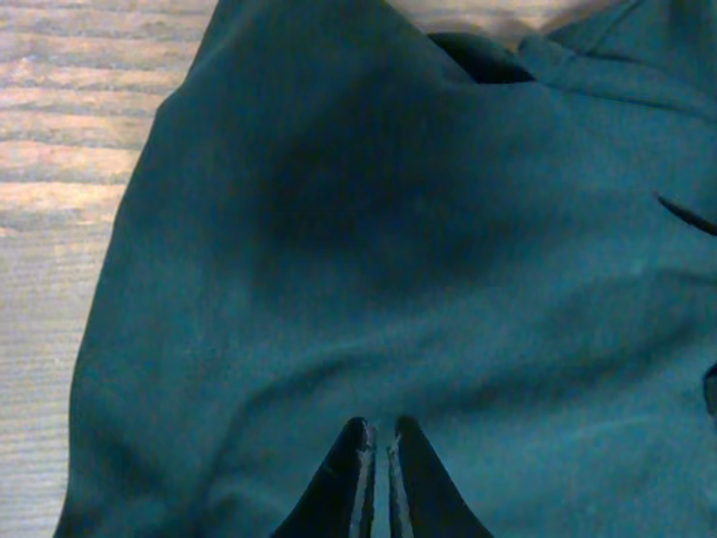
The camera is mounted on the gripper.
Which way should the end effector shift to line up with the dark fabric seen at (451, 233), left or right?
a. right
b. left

a.

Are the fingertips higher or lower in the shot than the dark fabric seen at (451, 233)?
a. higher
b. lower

b.

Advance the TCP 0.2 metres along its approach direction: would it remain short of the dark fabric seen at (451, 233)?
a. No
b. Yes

a.

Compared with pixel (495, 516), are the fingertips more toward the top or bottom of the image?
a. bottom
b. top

b.

